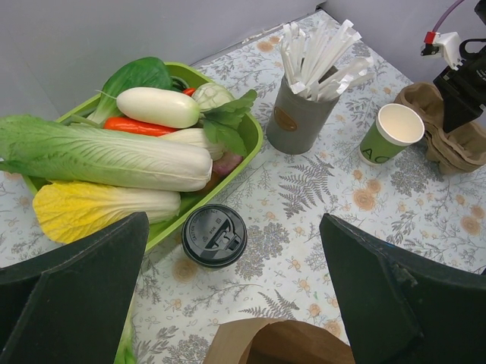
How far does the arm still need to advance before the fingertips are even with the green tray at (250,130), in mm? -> 343 millimetres
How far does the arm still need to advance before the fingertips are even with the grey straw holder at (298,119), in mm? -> 340 millimetres
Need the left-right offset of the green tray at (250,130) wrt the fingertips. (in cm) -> 2.5 centimetres right
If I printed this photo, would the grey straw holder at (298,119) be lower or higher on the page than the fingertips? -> higher
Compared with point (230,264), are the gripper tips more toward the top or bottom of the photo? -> top
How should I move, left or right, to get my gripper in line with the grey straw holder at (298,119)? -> right
